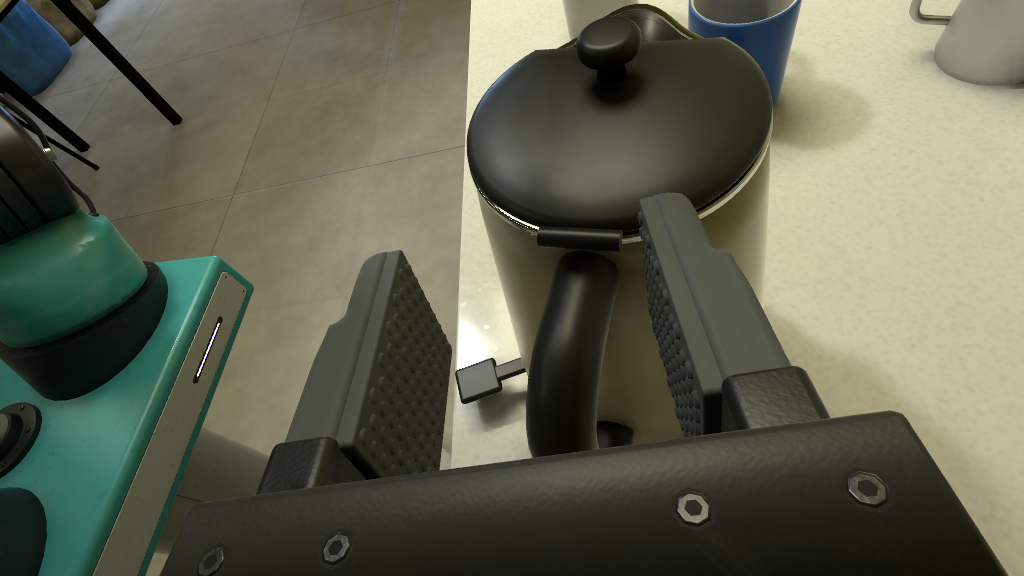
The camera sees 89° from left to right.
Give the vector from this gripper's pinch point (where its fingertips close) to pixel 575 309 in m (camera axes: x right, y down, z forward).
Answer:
(0.016, 0.008, 0.042)

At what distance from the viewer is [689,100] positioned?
18.9cm

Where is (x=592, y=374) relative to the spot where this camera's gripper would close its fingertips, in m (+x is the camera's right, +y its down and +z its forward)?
(0.020, 0.029, 0.036)

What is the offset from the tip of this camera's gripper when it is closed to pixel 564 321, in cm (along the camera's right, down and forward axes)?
(1.2, 1.2, 4.0)

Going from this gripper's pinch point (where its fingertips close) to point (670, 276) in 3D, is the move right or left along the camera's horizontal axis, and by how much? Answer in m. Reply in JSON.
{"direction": "right", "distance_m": 0.023}

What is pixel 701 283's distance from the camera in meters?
0.090

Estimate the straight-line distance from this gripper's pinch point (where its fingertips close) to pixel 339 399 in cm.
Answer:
5.7

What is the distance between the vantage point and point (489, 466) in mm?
68

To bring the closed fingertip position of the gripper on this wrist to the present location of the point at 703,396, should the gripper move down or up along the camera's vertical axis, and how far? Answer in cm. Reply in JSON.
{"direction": "down", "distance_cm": 1.7}

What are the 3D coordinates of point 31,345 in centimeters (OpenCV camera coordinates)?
(-51.3, 6.1, 55.8)

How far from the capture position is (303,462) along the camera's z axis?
8.2cm

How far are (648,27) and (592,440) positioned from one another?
0.193 metres

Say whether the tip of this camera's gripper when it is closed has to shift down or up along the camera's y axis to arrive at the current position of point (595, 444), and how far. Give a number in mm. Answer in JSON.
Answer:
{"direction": "down", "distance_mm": 54}

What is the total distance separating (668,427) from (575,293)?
0.155 meters

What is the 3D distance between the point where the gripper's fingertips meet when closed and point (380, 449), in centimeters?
5.7

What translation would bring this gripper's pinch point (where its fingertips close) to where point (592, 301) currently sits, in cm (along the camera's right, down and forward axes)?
(2.2, 0.6, 4.4)

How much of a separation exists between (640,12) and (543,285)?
0.141 metres

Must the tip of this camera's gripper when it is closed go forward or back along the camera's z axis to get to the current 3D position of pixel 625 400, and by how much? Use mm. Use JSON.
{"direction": "forward", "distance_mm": 139}

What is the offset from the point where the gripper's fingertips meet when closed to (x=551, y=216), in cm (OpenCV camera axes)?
(0.8, -2.4, 5.1)

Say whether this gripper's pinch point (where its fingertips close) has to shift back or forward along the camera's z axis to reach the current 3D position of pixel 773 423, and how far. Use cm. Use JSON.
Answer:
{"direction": "back", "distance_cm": 6.3}
